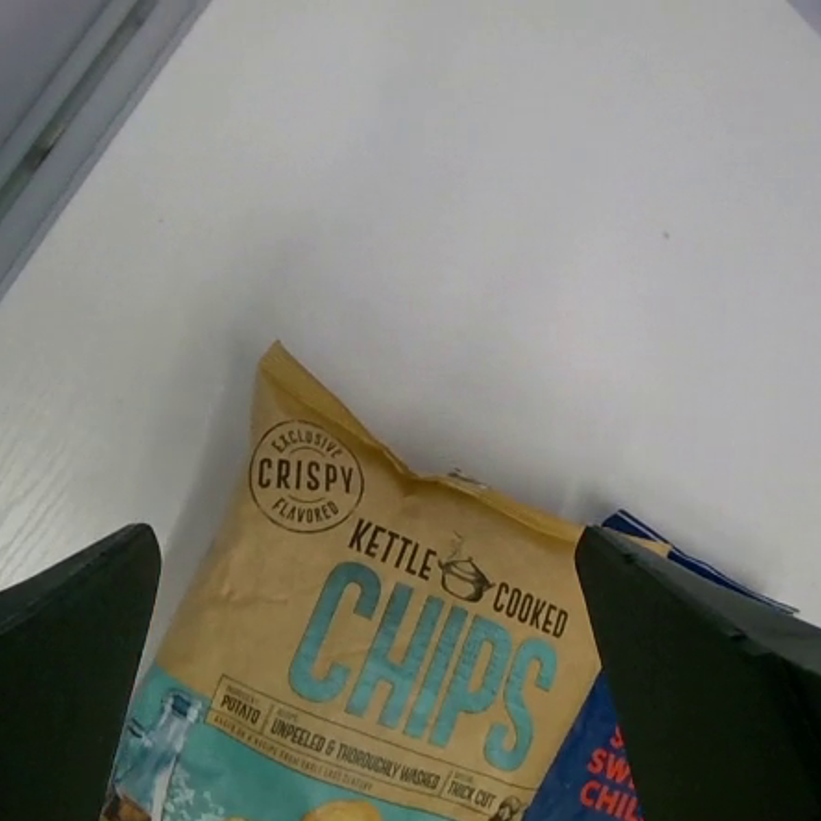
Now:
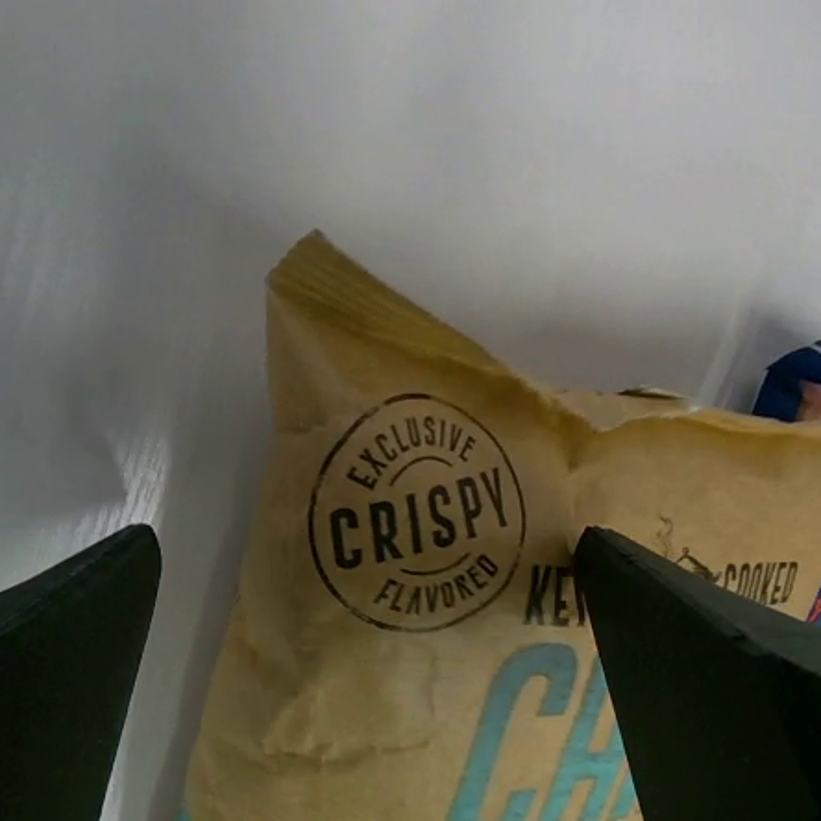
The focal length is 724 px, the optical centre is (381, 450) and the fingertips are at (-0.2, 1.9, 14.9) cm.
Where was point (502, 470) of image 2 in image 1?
[355, 470]
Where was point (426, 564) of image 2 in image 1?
[301, 496]
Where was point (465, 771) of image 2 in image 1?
[306, 632]
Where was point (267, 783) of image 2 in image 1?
[200, 614]
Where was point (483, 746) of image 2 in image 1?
[319, 618]
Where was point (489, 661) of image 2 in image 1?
[327, 562]
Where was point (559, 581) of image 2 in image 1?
[375, 532]
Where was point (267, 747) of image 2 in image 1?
[205, 592]
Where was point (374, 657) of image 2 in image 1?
[267, 539]
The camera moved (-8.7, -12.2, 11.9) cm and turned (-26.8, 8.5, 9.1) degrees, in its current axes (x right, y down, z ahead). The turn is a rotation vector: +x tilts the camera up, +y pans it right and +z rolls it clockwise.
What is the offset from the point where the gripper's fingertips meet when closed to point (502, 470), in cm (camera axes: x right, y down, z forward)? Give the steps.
Same point in image 1: (355, 470)
Lens distortion: small
Without the rotation = (355, 470) rotated by (26.8, -8.5, -9.1) degrees = (210, 121)
Disparity in y = 121 - 470 = -349 px
Pixels from centre = 121 - 450 = -329 px
Depth = (focal length × move down - pixels from centre × move ahead) / disparity = (724 × (-12.2) - (-329) × 11.9) / (-349) = (-8832.8 - (-3915.1)) / (-349) = -4917.7 / (-349) = 14.1 cm
Right of the camera = (x - centre x) × depth / focal length = (502 - 381) × 14.1 / 724 = 2.4 cm
Down from the camera = (y - centre y) × depth / focal length = (470 - 450) × 14.1 / 724 = 0.4 cm
Offset = (right, down, depth) - fingertips = (2.4, 0.4, 14.1) - (-0.2, 1.9, 14.9) = (2.6, -1.5, -0.8) cm
Would the fingertips close on that exact spot? maybe
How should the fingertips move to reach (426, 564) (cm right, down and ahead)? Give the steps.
Same point in image 1: (301, 496)
Lens distortion: small
Without the rotation = (301, 496) rotated by (26.8, -8.5, -9.1) degrees = (157, 161)
Disparity in y = 161 - 564 = -403 px
Pixels from centre = 161 - 450 = -289 px
Depth = (focal length × move down - pixels from centre × move ahead) / disparity = (724 × (-12.2) - (-289) × 11.9) / (-403) = (-8832.8 - (-3439.1)) / (-403) = -5393.7 / (-403) = 13.4 cm
Right of the camera = (x - centre x) × depth / focal length = (426 - 381) × 13.4 / 724 = 0.8 cm
Down from the camera = (y - centre y) × depth / focal length = (564 - 450) × 13.4 / 724 = 2.1 cm
Offset = (right, down, depth) - fingertips = (0.8, 2.1, 13.4) - (-0.2, 1.9, 14.9) = (1.0, 0.2, -1.5) cm
Would the fingertips close on that exact spot? maybe
